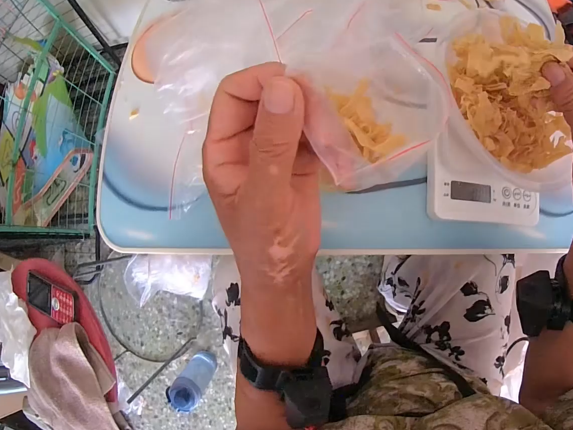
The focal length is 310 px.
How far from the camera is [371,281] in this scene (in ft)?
2.56

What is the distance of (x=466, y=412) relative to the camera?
197mm

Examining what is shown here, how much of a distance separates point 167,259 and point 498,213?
0.61 meters

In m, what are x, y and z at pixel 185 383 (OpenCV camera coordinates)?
(-0.244, 0.353, 0.585)

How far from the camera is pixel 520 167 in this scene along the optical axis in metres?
0.21

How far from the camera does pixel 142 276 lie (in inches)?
23.56

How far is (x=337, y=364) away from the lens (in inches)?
12.23

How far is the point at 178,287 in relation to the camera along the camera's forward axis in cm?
68.1

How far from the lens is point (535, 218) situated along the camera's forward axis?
25.2 centimetres

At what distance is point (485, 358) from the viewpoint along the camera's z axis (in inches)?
12.78

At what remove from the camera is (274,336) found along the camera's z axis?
204 millimetres

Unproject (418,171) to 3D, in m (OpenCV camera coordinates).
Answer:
(0.121, -0.043, 0.268)

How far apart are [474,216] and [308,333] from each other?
0.615 feet

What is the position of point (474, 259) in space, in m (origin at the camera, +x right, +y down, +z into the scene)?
(0.229, 0.053, 0.328)
